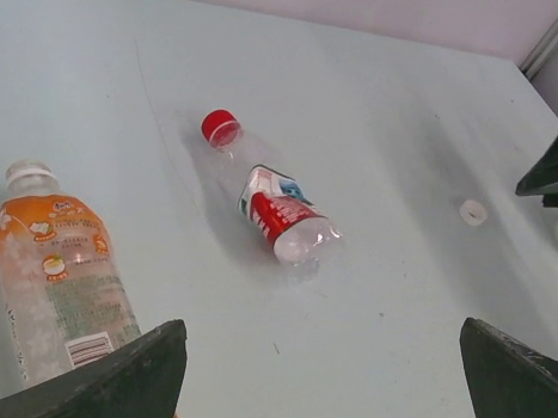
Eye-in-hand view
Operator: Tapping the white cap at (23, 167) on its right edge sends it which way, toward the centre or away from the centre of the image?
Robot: away from the centre
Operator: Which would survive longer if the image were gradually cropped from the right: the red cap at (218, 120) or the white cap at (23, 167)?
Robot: the white cap
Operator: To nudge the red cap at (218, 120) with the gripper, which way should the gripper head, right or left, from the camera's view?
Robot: left
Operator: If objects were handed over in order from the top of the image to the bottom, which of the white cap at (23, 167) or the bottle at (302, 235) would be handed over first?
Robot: the white cap
